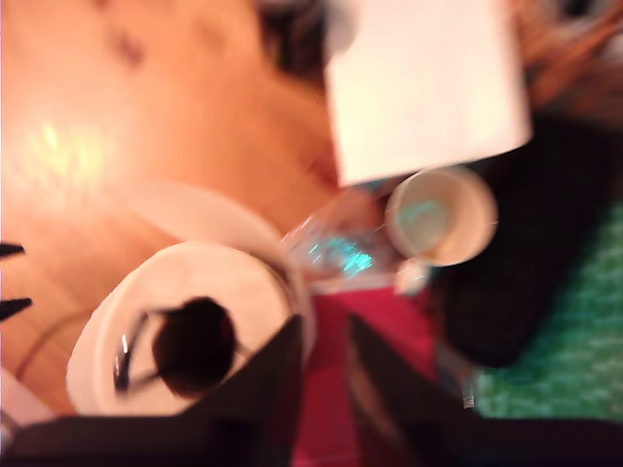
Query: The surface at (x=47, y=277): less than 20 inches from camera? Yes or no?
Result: Yes.
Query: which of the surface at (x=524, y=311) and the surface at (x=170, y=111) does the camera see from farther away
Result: The surface at (x=170, y=111).
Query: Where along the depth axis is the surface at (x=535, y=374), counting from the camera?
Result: 15.9 inches.
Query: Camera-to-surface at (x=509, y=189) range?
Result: 15.8 inches.
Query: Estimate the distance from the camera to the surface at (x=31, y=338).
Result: 16.3 inches.
